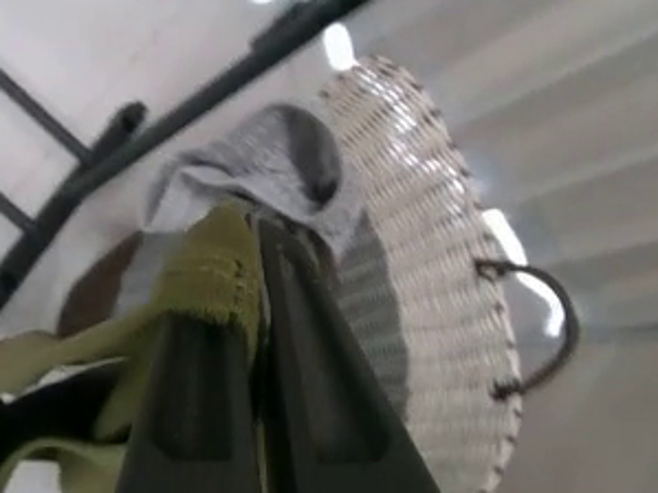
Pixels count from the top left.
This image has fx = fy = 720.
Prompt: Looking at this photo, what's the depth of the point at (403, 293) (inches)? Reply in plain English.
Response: The point at (403, 293) has a depth from the camera of 35 inches.

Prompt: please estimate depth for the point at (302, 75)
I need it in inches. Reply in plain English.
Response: In camera coordinates, the point at (302, 75) has a depth of 53 inches.

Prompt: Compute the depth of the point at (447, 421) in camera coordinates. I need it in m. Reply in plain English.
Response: The camera sees the point at (447, 421) at a depth of 0.81 meters.

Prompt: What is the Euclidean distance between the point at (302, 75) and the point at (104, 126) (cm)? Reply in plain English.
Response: distance from the point at (302, 75) to the point at (104, 126) is roughly 45 centimeters

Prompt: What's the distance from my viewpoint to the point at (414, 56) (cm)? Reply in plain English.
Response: The point at (414, 56) has a depth from the camera of 139 centimeters.

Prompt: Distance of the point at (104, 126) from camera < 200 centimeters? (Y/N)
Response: Y

